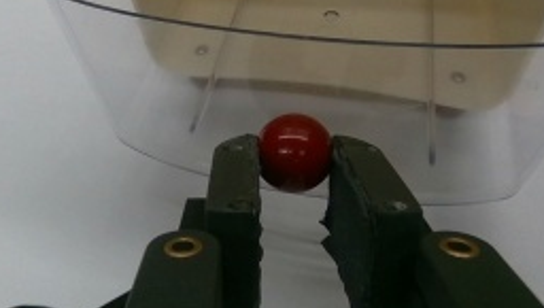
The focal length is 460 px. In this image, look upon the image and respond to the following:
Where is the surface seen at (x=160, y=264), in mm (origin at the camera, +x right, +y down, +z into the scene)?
(-16, 16, 65)

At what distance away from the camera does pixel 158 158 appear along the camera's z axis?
0.170 metres

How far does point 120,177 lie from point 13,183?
41 mm

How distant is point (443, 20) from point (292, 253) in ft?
0.413

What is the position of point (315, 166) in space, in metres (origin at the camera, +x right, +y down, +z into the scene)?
(0.009, 0.003, 0.101)

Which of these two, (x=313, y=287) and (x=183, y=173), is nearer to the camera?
(x=313, y=287)

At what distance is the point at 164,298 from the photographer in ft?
0.193

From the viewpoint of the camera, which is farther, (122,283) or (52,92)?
(52,92)

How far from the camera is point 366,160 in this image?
93 mm

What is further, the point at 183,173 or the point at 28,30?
the point at 28,30

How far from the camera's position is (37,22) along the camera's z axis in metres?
0.224

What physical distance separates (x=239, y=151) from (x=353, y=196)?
2.6cm

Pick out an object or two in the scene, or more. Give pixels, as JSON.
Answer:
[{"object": "clear drawer", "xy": [338, 52]}]

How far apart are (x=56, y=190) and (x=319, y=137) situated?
0.366 feet

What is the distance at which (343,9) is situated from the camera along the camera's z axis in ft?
0.694

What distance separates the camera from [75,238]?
0.156m

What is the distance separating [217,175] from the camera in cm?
8.5

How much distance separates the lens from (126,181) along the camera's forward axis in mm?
167
